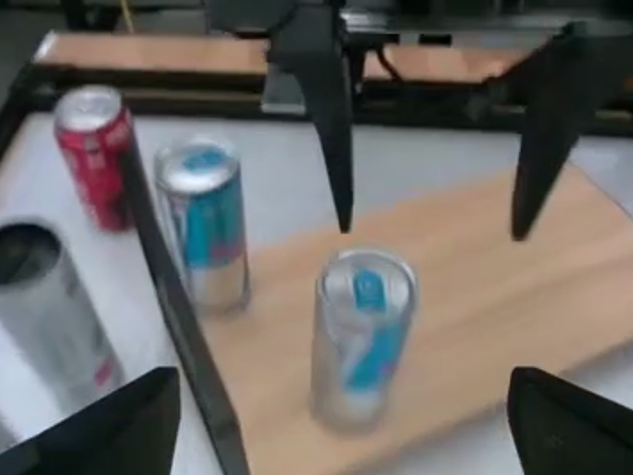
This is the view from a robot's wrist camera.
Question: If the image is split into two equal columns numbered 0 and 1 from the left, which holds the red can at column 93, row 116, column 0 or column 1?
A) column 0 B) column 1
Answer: A

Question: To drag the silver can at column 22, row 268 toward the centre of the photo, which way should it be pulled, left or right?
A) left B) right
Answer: B

